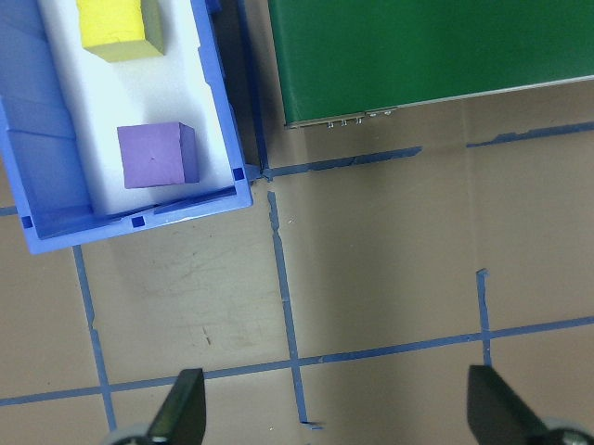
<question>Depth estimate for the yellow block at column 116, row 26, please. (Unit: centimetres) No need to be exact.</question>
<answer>approximately 40 cm</answer>
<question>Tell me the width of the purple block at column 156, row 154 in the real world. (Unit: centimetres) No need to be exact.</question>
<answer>approximately 7 cm</answer>
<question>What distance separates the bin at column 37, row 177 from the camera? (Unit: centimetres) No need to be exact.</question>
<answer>approximately 39 cm</answer>
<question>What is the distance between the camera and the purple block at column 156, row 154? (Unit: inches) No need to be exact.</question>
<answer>approximately 16 in</answer>
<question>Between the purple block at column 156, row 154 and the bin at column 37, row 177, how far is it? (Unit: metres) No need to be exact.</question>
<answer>approximately 0.11 m</answer>
